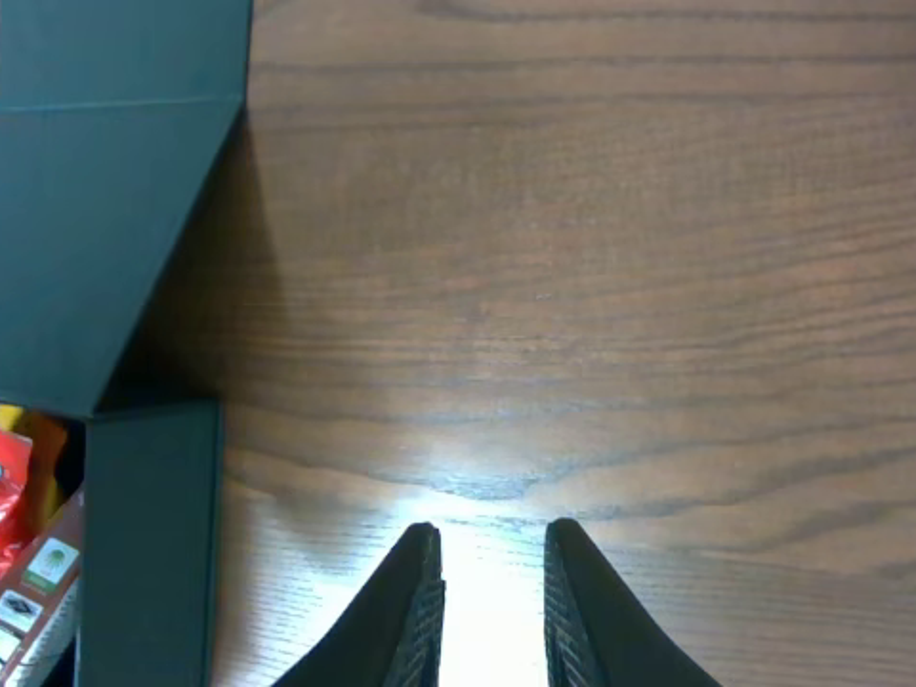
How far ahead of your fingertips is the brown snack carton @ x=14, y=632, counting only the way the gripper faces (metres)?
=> 0.115 m
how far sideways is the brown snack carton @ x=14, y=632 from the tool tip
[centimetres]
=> 20.3 cm left
